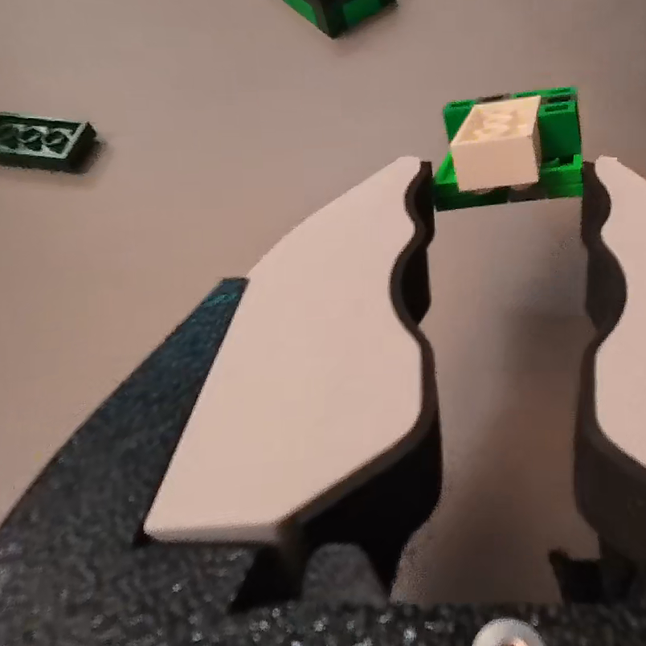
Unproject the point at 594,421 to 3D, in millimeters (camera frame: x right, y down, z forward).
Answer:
(31, 11, 70)

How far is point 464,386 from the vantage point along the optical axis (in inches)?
6.75

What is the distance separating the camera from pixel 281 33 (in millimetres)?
245

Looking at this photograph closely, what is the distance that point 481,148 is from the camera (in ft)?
0.382

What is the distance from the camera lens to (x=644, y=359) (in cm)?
7.5

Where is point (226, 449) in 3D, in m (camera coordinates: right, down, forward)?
(-0.009, 0.013, 0.078)

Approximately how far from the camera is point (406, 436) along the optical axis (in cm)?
7.4

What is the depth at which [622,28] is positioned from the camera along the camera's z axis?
21.1 cm

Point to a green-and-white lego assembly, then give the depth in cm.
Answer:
(511, 149), 11.4 cm

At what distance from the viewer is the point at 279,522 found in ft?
0.230

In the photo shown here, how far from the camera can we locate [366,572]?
6.4 centimetres
